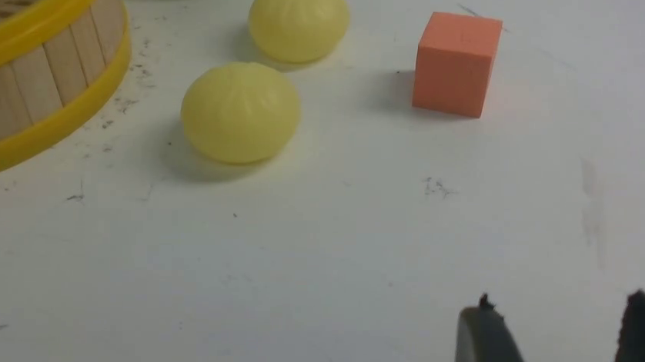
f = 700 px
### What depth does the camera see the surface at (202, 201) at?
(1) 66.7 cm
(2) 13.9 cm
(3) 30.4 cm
(3) 30.4 cm

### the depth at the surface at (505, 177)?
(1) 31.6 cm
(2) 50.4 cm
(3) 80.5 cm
(1) 31.6 cm

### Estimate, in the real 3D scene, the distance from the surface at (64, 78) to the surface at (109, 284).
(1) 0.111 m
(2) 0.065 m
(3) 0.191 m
(1) 0.111 m

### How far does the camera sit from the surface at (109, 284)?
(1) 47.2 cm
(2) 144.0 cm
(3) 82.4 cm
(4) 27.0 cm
(4) 27.0 cm

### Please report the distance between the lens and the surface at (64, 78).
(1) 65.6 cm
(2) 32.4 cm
(2) 32.4 cm

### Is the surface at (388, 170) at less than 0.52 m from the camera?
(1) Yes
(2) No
(1) Yes

